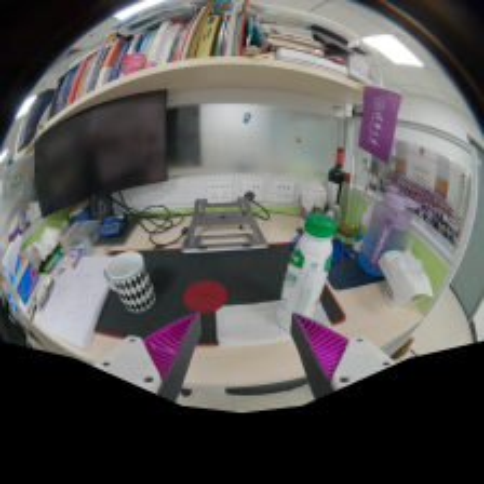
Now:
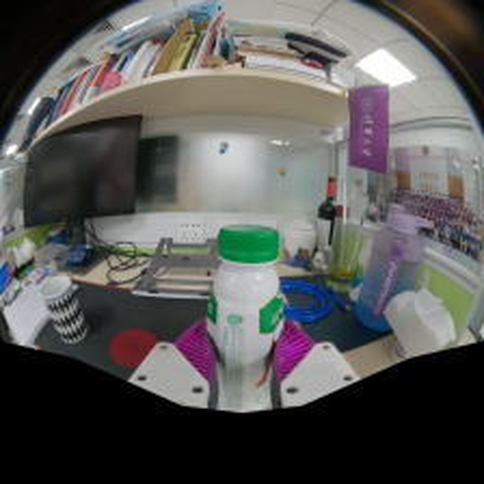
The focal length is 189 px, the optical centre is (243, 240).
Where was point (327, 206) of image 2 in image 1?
[336, 171]
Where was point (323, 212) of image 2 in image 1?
[332, 176]
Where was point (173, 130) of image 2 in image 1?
[197, 102]
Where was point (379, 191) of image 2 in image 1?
[380, 168]
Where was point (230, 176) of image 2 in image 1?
[253, 142]
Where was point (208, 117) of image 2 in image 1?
[231, 90]
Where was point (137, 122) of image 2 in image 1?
[162, 97]
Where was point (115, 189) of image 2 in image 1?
[146, 160]
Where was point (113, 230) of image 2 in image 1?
[143, 196]
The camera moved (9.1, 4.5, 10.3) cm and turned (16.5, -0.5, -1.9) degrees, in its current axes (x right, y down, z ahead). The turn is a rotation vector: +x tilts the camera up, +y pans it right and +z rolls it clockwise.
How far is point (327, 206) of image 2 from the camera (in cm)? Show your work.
Match in image 1: (336, 171)
Lens distortion: too large to triangulate
Depth: about 54.1 cm
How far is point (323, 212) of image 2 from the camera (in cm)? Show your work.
Match in image 1: (332, 176)
Lens distortion: too large to triangulate
Depth: about 54.8 cm
